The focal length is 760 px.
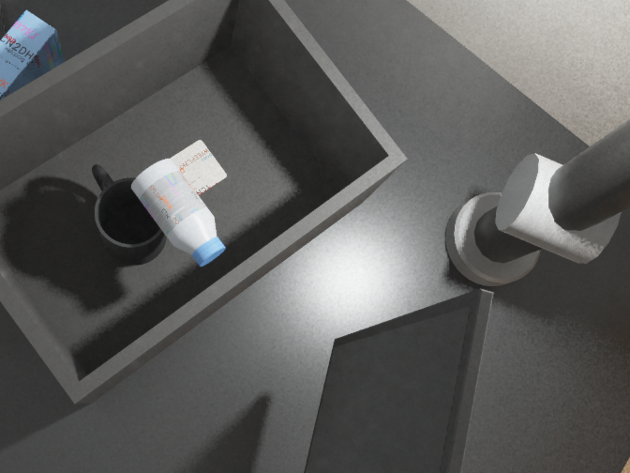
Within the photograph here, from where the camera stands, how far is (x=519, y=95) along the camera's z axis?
97.6 centimetres

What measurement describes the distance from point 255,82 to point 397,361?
49.4 centimetres

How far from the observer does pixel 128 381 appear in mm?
808

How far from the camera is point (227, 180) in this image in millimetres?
873

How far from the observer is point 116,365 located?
646mm

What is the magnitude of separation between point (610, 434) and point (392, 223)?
1.180 feet

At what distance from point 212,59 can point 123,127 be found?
0.14m

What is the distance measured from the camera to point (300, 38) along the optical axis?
745 mm

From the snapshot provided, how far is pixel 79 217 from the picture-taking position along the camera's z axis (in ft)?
2.73

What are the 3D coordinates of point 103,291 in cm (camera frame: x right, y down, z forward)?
(-23.1, 6.0, 81.9)

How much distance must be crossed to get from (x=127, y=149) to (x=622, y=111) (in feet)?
2.45

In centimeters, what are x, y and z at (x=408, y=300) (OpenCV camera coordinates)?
(10.9, 7.5, 88.9)

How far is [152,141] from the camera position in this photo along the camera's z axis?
2.837ft

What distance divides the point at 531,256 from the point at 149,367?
0.46 metres

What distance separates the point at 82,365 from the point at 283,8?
0.42 m

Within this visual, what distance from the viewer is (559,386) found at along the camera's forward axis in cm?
90.4

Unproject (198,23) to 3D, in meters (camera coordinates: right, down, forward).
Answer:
(-0.122, -0.222, 0.786)

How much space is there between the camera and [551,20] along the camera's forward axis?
3.592ft
